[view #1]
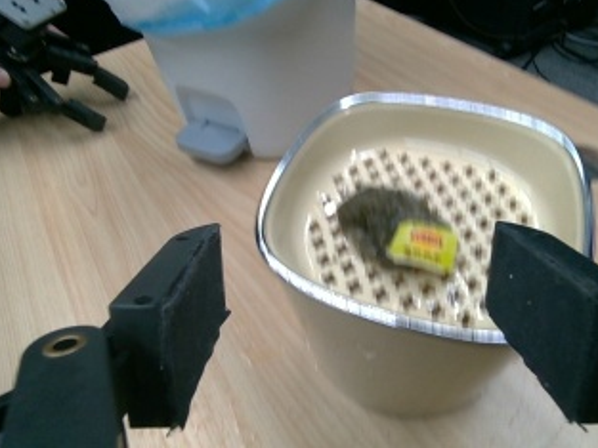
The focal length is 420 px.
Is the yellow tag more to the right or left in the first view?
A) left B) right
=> B
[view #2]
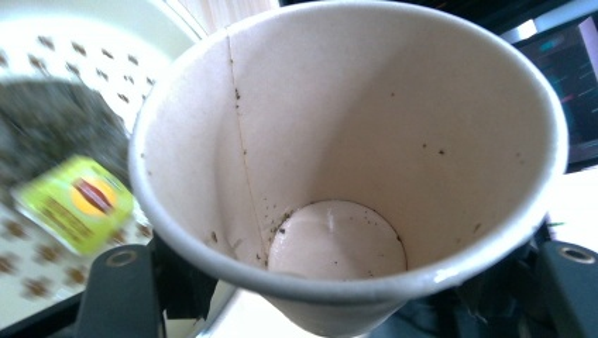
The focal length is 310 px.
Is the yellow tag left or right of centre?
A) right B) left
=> B
